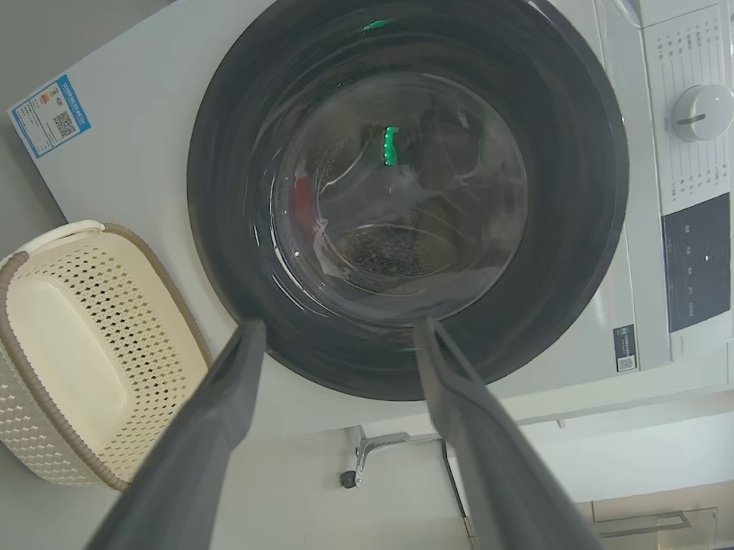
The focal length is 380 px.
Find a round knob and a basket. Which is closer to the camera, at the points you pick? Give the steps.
Round knob: pixel (704, 106), depth ≈ 34.8 cm
Basket: pixel (73, 348), depth ≈ 50.0 cm
Compare the depths: 34.8 < 50.0
Answer: round knob
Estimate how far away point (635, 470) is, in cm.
235.1
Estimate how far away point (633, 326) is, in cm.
46.2
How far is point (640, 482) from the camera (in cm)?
237.3
